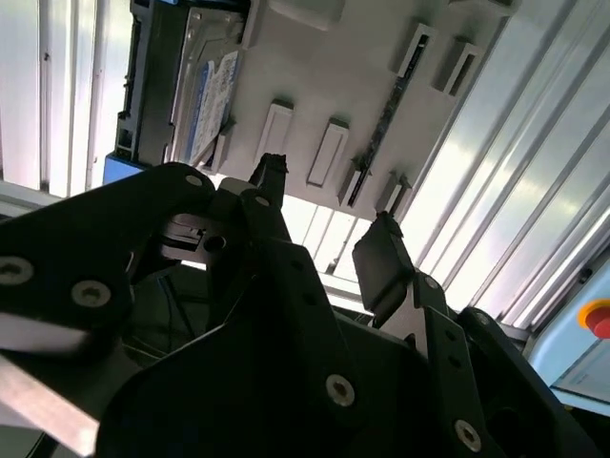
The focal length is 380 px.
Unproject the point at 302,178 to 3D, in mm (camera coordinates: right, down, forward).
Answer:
(-1, -41, 325)

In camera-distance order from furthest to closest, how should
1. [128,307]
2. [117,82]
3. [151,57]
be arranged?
1. [117,82]
2. [151,57]
3. [128,307]

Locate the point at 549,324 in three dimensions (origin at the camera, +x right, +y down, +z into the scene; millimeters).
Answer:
(250, 99, 380)

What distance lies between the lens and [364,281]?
140 millimetres

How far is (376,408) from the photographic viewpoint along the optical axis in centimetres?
7.0

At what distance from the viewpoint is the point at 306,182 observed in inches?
12.85

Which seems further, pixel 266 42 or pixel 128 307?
pixel 266 42

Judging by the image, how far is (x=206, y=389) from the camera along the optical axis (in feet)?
0.206

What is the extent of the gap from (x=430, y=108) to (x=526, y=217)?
14.6 centimetres

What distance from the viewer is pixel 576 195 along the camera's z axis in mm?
337

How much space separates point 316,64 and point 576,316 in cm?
34.0

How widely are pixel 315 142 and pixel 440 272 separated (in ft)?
0.615

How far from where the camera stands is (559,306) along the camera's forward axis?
39.6cm

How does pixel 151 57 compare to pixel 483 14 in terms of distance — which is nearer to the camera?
pixel 151 57

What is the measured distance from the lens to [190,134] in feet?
0.628

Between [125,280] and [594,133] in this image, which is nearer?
[125,280]

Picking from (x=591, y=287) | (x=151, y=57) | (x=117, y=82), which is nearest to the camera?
(x=151, y=57)

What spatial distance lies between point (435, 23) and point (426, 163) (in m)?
0.108

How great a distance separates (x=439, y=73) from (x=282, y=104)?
4.72 inches

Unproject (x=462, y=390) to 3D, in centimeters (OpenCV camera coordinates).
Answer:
(3.3, 3.4, 7.7)

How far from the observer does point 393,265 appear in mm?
129

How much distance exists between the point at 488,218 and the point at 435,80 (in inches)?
5.57

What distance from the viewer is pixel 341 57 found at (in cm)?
27.8
